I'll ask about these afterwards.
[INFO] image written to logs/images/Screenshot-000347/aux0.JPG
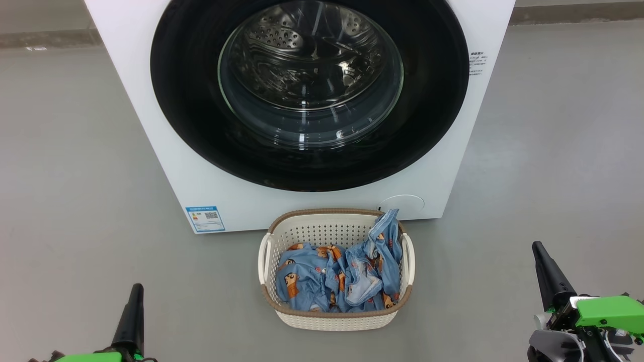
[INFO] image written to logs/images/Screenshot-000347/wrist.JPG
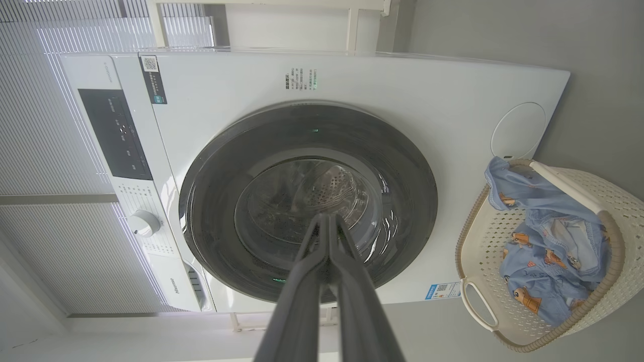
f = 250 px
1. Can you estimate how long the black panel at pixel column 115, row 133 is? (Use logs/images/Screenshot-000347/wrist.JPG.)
Estimated 15.0 centimeters.
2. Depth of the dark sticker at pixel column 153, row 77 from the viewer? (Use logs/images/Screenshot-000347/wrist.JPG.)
33.9 centimeters, roughly.
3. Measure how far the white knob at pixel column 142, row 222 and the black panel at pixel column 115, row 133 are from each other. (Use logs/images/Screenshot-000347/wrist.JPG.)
17.3 centimeters or so.
